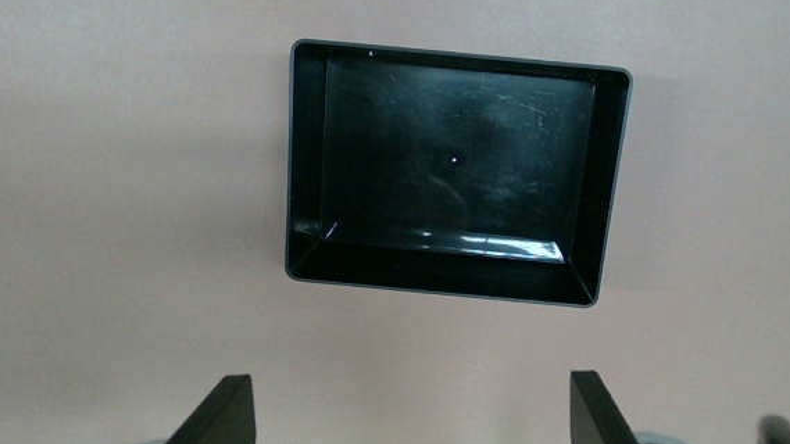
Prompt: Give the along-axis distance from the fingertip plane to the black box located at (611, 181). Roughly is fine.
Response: 38 cm

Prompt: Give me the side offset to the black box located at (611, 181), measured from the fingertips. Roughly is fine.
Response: right 18 cm

